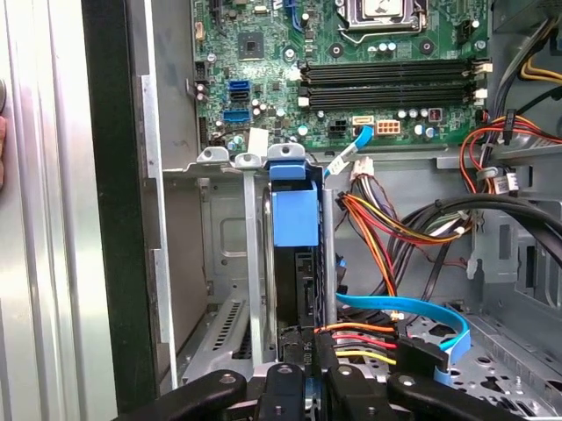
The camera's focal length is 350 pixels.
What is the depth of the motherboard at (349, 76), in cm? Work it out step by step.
Real span ≈ 24.4 cm
Edge pixels: (195, 76), (485, 76)
Apparent span = 485 - 195 = 290 px
Distance = focal length * real span / apparent span = 350 * 24.4 / 290 = 29.4 cm
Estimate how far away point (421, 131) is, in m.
0.297
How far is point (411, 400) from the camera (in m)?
0.100
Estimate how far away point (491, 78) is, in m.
0.303
